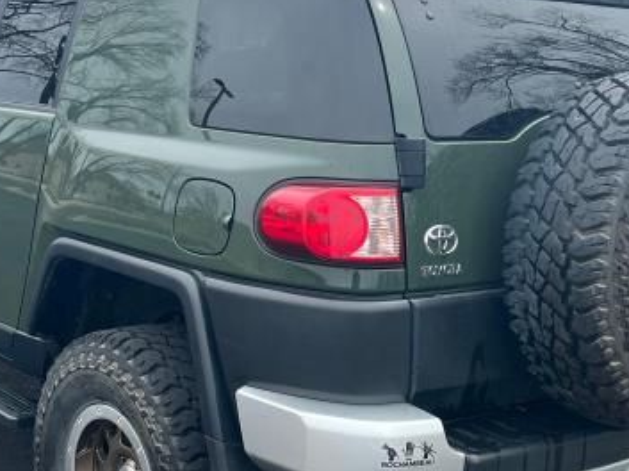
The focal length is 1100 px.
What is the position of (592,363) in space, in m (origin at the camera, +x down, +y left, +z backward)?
(0.31, -0.67, -2.67)

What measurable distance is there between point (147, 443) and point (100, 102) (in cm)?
103

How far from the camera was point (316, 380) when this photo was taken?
2649 millimetres

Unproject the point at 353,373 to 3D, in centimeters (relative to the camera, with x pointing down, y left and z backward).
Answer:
(33, -9, -262)

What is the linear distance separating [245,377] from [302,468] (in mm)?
298

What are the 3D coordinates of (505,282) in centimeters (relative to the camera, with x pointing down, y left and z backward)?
(12, -48, -281)

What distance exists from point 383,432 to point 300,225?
526 millimetres

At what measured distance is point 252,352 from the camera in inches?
107

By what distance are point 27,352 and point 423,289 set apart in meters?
1.51

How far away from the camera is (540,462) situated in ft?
9.14

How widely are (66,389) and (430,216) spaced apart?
123cm

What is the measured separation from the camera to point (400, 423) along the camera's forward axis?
2.57 m

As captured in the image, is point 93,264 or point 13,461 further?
point 13,461

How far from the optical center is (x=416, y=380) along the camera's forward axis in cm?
268

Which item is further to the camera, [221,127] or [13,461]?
[13,461]

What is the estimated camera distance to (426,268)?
8.85 feet

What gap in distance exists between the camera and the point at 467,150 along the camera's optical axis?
2791mm

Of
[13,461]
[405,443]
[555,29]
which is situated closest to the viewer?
[405,443]

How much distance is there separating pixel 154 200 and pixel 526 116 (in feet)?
3.36

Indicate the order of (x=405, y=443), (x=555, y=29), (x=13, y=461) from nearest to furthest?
(x=405, y=443) → (x=555, y=29) → (x=13, y=461)

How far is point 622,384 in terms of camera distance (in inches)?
106

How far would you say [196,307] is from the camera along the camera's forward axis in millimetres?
2793

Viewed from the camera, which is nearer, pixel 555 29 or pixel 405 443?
pixel 405 443
